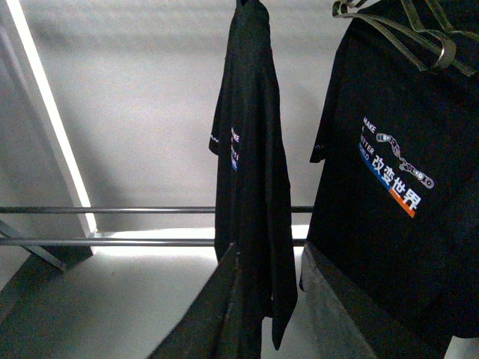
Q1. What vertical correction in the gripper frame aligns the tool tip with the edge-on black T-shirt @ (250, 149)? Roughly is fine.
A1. 6 centimetres down

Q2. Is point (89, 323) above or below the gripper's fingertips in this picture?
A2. below

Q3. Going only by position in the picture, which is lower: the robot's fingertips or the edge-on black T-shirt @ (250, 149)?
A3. the robot's fingertips

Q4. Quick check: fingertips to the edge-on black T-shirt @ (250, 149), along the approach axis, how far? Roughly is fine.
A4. 23 centimetres

